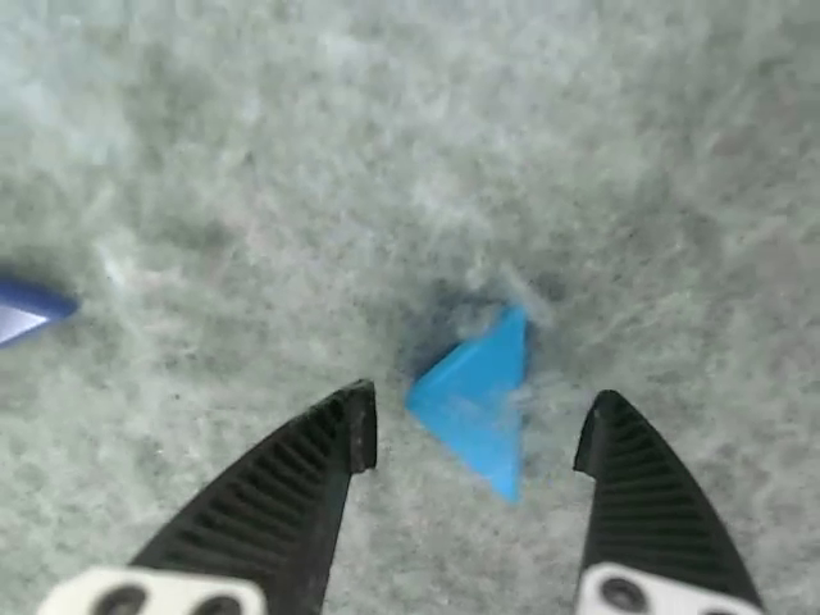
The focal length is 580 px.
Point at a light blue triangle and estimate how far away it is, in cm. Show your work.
Pixel: (479, 405)
Edges: (407, 396), (513, 402)
Apparent span = sqrt((513 - 407)^2 + (402 - 396)^2) = 106 px
Physical span ≈ 2.3 cm
Distance = focal length * physical span / apparent span = 580 * 2.3 / 106 = 12.6 cm
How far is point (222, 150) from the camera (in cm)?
10.9
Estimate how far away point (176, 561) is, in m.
0.079
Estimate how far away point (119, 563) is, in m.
0.146
